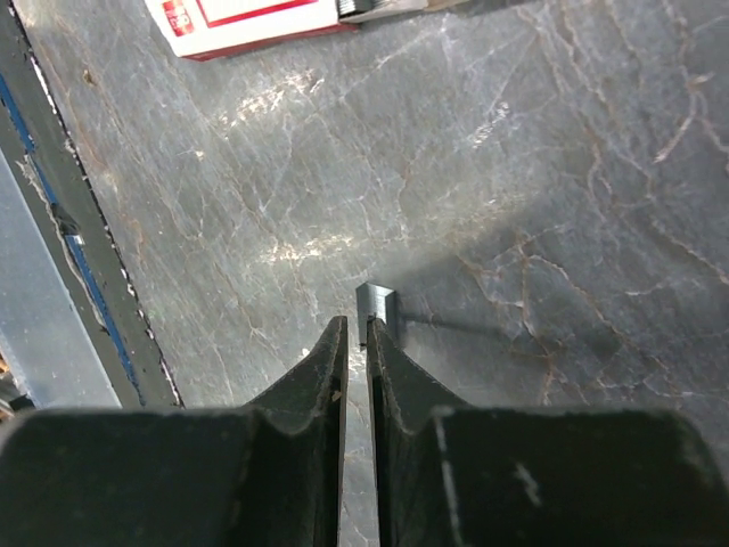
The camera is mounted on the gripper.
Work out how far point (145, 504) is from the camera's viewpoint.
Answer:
1.2 inches.
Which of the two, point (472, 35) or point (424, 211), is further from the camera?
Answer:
Point (424, 211).
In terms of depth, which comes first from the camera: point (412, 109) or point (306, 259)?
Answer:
Point (412, 109).
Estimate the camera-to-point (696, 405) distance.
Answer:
4.2 inches.
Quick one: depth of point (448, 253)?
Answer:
5.2 inches.
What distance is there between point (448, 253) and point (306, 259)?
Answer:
2.4 inches.
